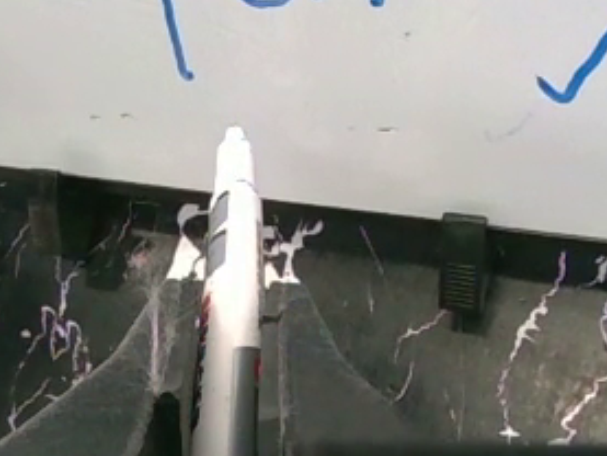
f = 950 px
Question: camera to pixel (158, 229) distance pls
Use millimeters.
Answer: I'd estimate 353 mm.

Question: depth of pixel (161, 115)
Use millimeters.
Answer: 309 mm.

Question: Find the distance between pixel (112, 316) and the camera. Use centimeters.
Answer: Roughly 34.6 cm from the viewpoint.

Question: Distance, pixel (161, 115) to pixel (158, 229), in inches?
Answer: It comes to 2.3 in.

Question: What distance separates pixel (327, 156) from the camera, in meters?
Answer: Estimated at 0.293 m.

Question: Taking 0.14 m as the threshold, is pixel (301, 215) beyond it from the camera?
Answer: yes

